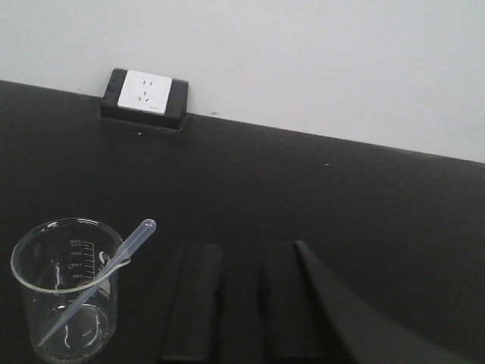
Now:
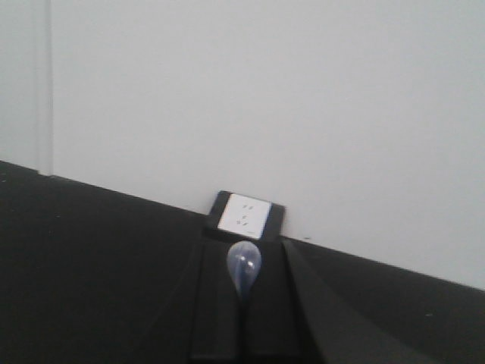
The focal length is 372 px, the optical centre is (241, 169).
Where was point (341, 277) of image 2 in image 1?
[247, 143]
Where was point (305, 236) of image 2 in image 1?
[211, 112]
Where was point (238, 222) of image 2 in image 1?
[139, 98]
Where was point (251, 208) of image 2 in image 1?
[151, 83]
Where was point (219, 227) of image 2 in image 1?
[119, 104]
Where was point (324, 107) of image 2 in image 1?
out of view
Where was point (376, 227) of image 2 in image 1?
[278, 95]
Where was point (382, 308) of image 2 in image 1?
[284, 163]
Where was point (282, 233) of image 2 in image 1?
[187, 109]
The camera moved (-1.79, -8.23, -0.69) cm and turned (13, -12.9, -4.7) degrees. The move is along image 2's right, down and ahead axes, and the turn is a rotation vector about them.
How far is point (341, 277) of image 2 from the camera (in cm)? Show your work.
Match in image 1: (247, 143)
Lens distortion: small
With the camera's turn undone = (247, 143) rotated by (-13, 12.9, 4.7) degrees = (332, 233)
Disparity in y = 233 - 277 = -44 px
Pixels from centre = 233 - 169 = 64 px
Depth = (focal length * move down - pixels from centre * move ahead) / disparity = (372 * (-8.23) - 64 * (-0.69)) / (-44) = (-3061.56 - (-44.16)) / (-44) = -3017.4 / (-44) = 68.6 cm
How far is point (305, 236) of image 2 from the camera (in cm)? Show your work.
Match in image 1: (211, 112)
Lens distortion: small
With the camera's turn undone = (211, 112) rotated by (-13, 12.9, 4.7) degrees = (297, 198)
Disparity in y = 198 - 236 = -38 px
Pixels from centre = 198 - 169 = 29 px
Depth = (focal length * move down - pixels from centre * move ahead) / disparity = (372 * (-8.23) - 29 * (-0.69)) / (-38) = (-3061.56 - (-20.01)) / (-38) = -3041.55 / (-38) = 80.0 cm
